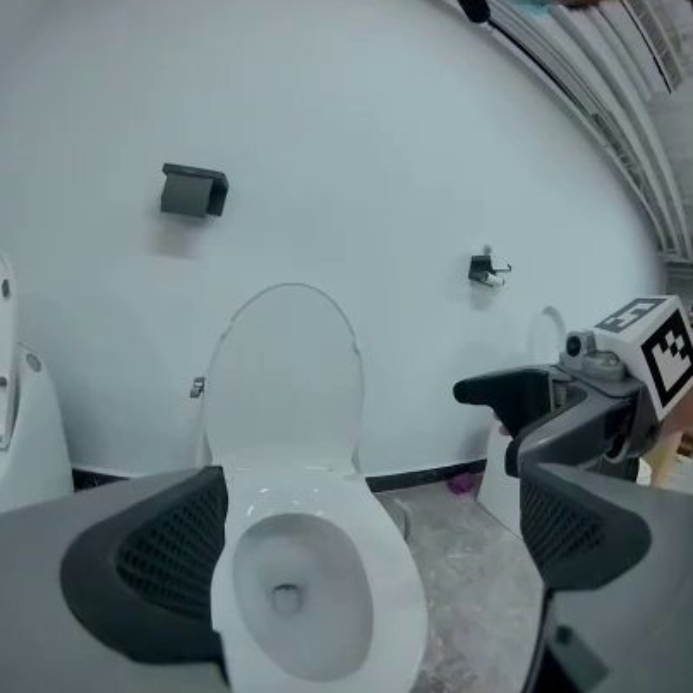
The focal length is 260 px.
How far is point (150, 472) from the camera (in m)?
0.68
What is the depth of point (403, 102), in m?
0.84
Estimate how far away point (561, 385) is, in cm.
19.4
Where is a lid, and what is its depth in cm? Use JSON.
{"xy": [283, 379], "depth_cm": 54.8}
